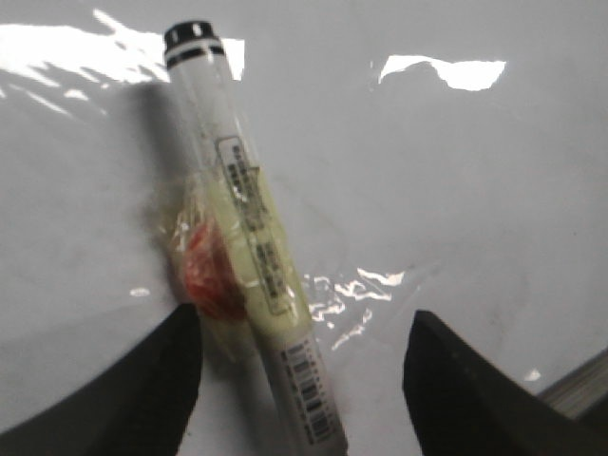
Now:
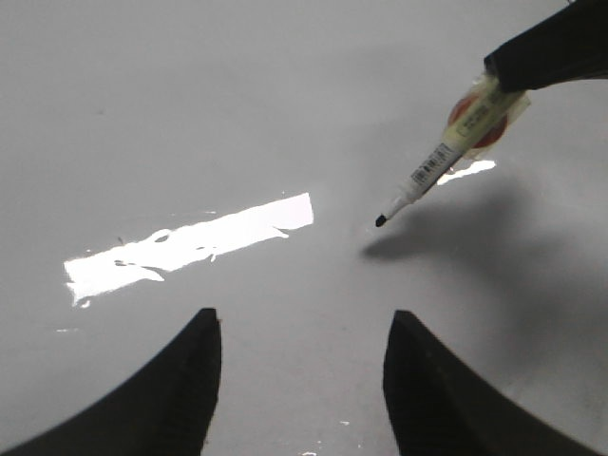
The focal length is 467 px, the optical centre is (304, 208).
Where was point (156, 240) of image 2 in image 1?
out of view
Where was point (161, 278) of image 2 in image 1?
out of view
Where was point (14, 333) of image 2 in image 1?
out of view
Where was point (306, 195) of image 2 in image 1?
out of view
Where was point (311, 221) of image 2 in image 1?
out of view
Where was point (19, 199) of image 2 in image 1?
out of view
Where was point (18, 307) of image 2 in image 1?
out of view
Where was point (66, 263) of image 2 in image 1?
out of view
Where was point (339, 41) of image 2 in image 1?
out of view
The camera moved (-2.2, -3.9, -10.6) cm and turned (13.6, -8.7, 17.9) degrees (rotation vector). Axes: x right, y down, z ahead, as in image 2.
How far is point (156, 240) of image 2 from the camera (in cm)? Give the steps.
Match in image 1: out of view, so can't triangulate
Estimated depth ~ 23.6 cm
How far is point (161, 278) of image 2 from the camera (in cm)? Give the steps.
Match in image 1: out of view, so can't triangulate
Estimated depth ~ 22.8 cm
